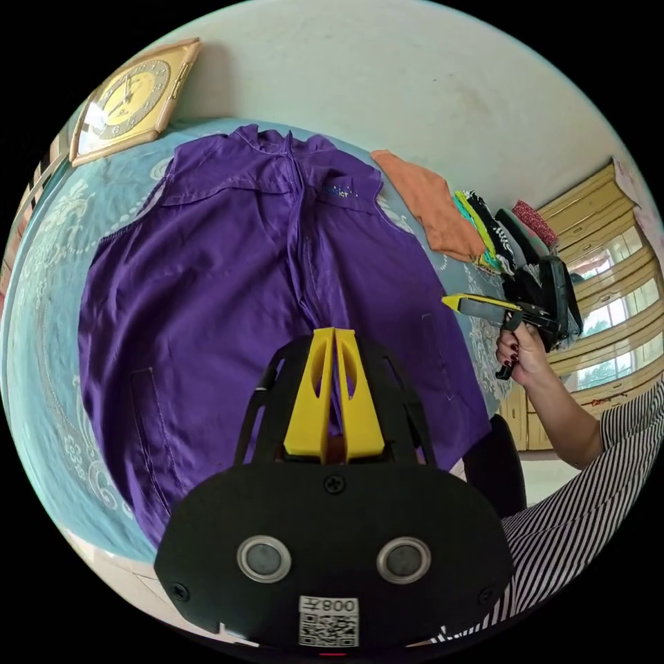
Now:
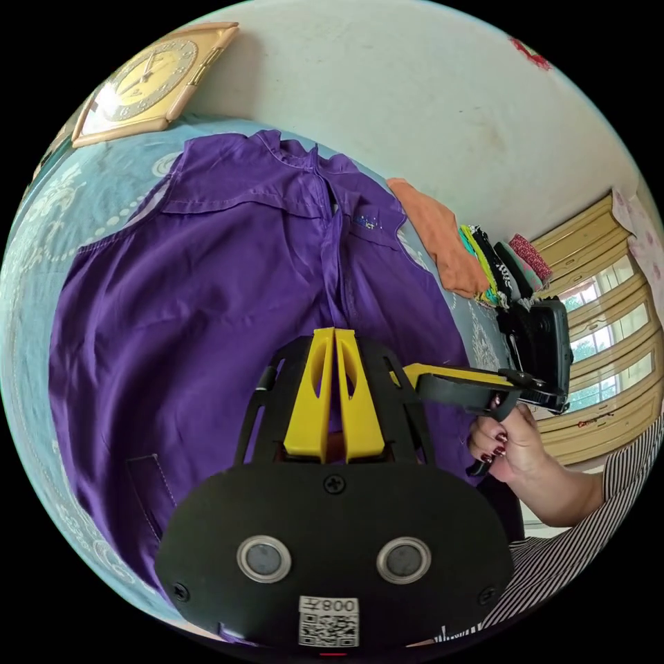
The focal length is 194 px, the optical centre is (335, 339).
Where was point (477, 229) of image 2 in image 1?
[472, 195]
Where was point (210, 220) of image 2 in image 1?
[198, 206]
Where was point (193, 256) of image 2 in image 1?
[185, 232]
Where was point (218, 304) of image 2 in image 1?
[205, 263]
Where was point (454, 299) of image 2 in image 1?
[444, 260]
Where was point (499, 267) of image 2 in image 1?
[496, 230]
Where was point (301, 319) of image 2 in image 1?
[266, 268]
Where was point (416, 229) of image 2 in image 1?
[401, 196]
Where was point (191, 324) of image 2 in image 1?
[184, 277]
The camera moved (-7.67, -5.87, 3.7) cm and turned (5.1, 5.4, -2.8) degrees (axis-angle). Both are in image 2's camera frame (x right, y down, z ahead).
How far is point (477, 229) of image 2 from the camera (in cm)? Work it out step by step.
In image 1: (472, 195)
Lens distortion: too large to triangulate
Depth: about 69.3 cm
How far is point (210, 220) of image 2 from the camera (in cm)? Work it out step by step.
In image 1: (198, 206)
Lens distortion: too large to triangulate
Depth: about 17.8 cm
